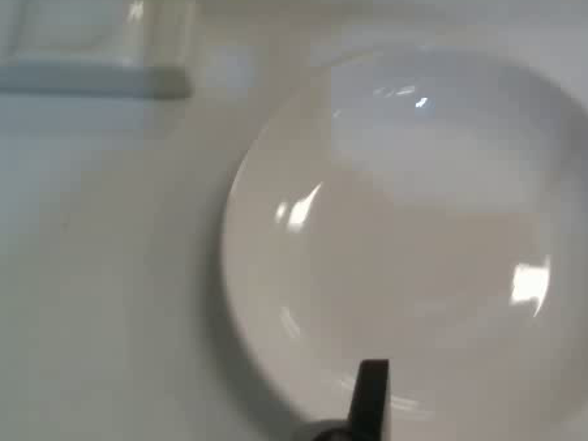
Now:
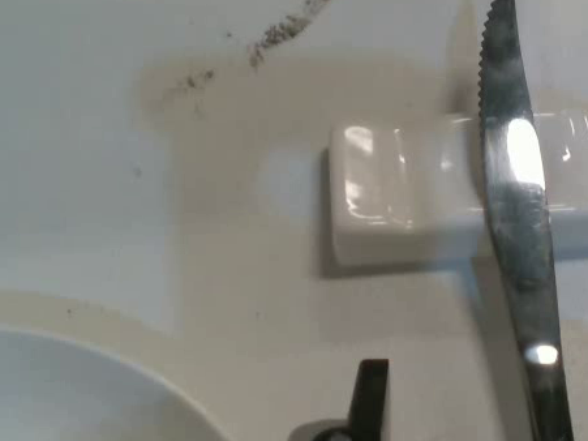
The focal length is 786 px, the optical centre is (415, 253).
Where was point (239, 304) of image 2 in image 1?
[577, 73]
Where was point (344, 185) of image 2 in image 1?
out of view
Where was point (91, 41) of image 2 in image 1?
out of view
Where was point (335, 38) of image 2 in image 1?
out of view
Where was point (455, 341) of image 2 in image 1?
out of view
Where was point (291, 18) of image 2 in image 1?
out of view
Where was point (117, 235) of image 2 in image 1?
[509, 25]
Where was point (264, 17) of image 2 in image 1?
out of view
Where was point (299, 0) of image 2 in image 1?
out of view
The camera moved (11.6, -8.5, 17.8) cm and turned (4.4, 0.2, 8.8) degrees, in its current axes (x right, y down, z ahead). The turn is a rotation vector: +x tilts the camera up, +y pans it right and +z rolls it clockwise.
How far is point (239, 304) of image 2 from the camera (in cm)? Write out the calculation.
In image 1: (577, 73)
Lens distortion: small
Corrected for the turn = (577, 73) rotated by (-4.4, -0.2, -8.8) degrees = (547, 113)
Shift in x = 547 − 239 = 308 px
Pixels from centre = 547 − 415 = 132 px
Depth = (focal length × move right − pixels from centre × move ahead) ÷ shift = (786 × 11.6 − 132 × 17.8) ÷ 308 = (9117.6 − 2349.6) ÷ 308 = 6768 ÷ 308 = 22.0 cm
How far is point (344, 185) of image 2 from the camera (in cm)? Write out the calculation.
In image 1: out of view, so can't triangulate
Depth ≈ 21.5 cm
